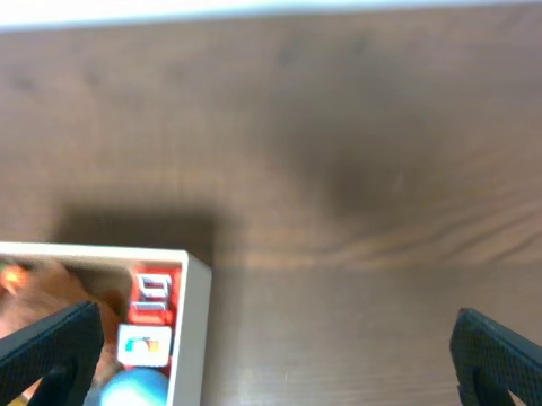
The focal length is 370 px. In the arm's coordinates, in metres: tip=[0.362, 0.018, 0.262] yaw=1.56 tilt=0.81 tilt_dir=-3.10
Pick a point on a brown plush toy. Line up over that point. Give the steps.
Brown plush toy: pixel (44, 288)
Where the gripper would land: (288, 346)
Gap right in the image ~ -0.204 m
Gap up in the image ~ 0.043 m
Image right, in the arm's axes = (cos(yaw), sin(yaw)) = (cos(1.56), sin(1.56)) = (0.011, 1.000)
Image up, in the arm's axes = (-sin(yaw), cos(yaw)) = (-1.000, 0.011)
Move = gap right * image right + gap up * image up = -0.204 * (0.011, 1.000) + 0.043 * (-1.000, 0.011) = (-0.045, -0.204) m
Goal = tip + move = (0.362, 0.018) + (-0.045, -0.204) = (0.317, -0.186) m
Distance to move = sqrt((-0.045)**2 + (-0.204)**2) = 0.209 m
Lined up already (within 0.02 m)? 0.209 >= 0.02, so no
